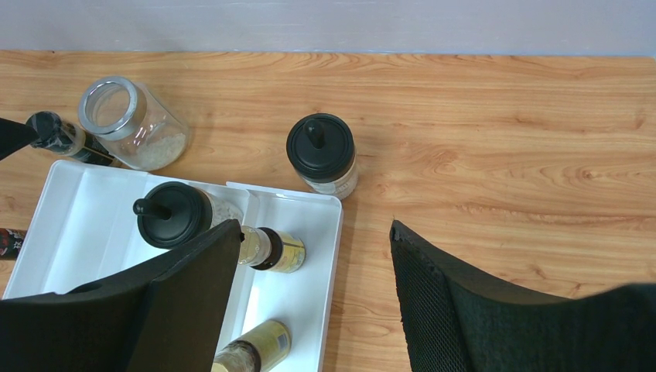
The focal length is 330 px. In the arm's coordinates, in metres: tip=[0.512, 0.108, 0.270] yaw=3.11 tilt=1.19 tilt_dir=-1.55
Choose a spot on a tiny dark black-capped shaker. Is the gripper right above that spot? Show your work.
Tiny dark black-capped shaker: at (319, 139)
Going straight down, the gripper lands at: (346, 267)
Error right in the picture ≈ -0.013 m
Error up in the picture ≈ 0.098 m
Picture right, in the arm's axes = (cos(yaw), sin(yaw)) = (cos(3.11), sin(3.11)) = (-1.000, 0.032)
Picture up, in the arm's axes = (-sin(yaw), cos(yaw)) = (-0.032, -1.000)
Move = error right × picture right + error up × picture up = -0.013 × (-1.000, 0.032) + 0.098 × (-0.032, -1.000) = (0.010, -0.098) m
Goal = tip + move = (0.512, 0.108) + (0.010, -0.098) = (0.522, 0.010) m
Length of the move = √(0.010² + (-0.098)²) = 0.099 m
Lined up (within 0.02 m)? 0.099 ≥ 0.02, so no
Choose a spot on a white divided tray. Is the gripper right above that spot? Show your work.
White divided tray: at (85, 244)
Going straight down, the gripper lands at: (346, 267)
Error right in the picture ≈ -0.333 m
Error up in the picture ≈ 0.027 m
Picture right, in the arm's axes = (cos(yaw), sin(yaw)) = (cos(3.11), sin(3.11)) = (-1.000, 0.032)
Picture up, in the arm's axes = (-sin(yaw), cos(yaw)) = (-0.032, -1.000)
Move = error right × picture right + error up × picture up = -0.333 × (-1.000, 0.032) + 0.027 × (-0.032, -1.000) = (0.332, -0.038) m
Goal = tip + move = (0.512, 0.108) + (0.332, -0.038) = (0.844, 0.070) m
Length of the move = √(0.332² + (-0.038)²) = 0.334 m
Lined up (within 0.02 m)? 0.334 ≥ 0.02, so no
